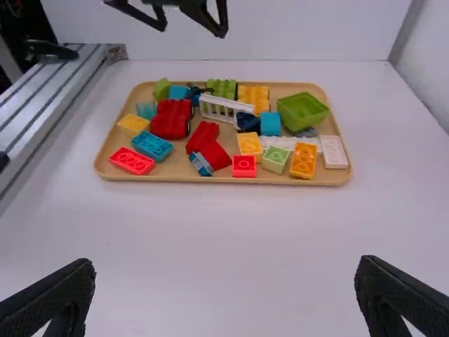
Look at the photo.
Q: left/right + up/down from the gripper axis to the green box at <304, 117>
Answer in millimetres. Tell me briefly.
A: Shift 118 mm to the right and 36 mm down.
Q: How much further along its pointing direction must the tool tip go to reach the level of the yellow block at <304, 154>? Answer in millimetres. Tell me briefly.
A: 300 mm forward.
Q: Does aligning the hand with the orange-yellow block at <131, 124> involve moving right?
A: No.
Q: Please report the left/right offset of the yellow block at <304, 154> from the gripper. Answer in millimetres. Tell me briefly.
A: I'd say 113 mm to the right.
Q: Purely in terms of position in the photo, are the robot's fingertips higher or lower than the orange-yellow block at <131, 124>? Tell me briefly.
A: In the photo, the robot's fingertips appear lower than the orange-yellow block at <131, 124>.
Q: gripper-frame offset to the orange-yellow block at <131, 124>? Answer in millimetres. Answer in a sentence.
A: It's 157 mm to the left, 55 mm down and 370 mm forward.
